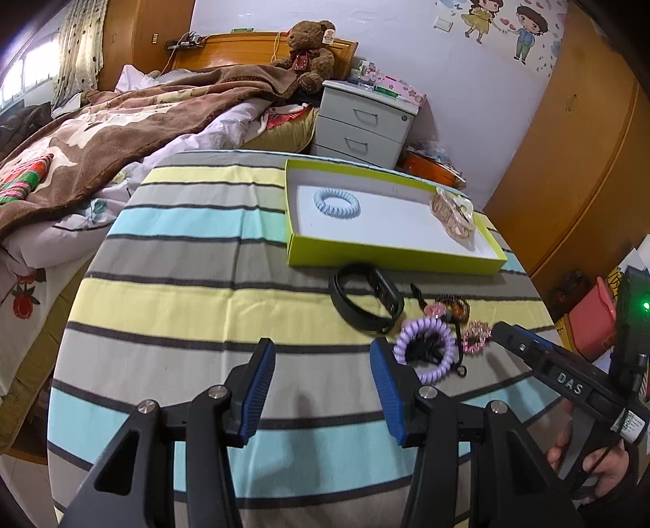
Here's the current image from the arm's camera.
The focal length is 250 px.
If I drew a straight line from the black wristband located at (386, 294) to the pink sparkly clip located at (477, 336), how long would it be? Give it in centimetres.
10.5 centimetres

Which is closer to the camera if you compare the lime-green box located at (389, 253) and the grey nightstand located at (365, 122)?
the lime-green box

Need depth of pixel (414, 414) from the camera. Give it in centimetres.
7.2 centimetres

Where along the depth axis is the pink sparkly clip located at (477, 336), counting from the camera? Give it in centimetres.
20.2 centimetres

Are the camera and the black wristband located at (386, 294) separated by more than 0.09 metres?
yep

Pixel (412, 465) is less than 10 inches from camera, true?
yep

